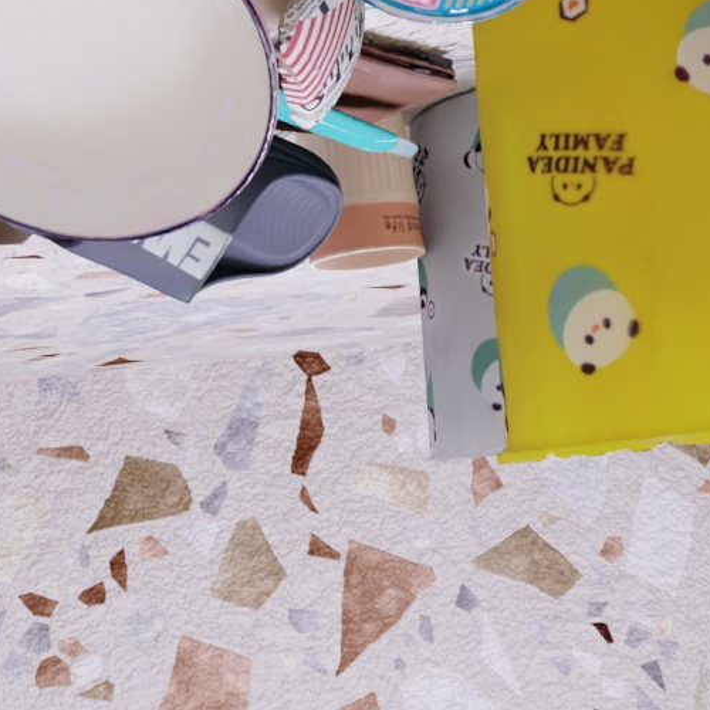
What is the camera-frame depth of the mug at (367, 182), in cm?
94.2
